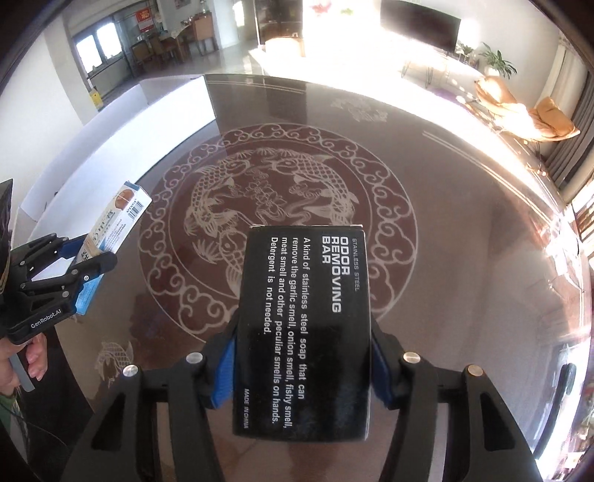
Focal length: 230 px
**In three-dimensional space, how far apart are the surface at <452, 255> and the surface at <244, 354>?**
Somewhere around 9.6 in.

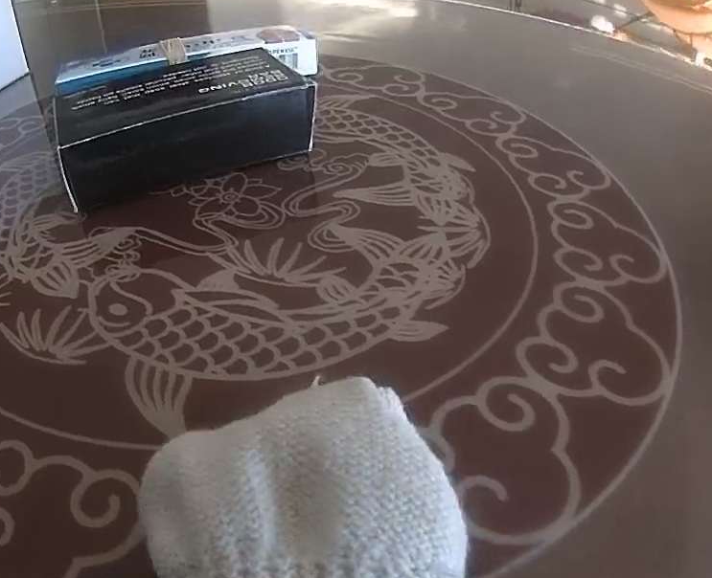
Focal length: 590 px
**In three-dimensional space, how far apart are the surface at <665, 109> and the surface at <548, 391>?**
Somewhere around 10.7 in.

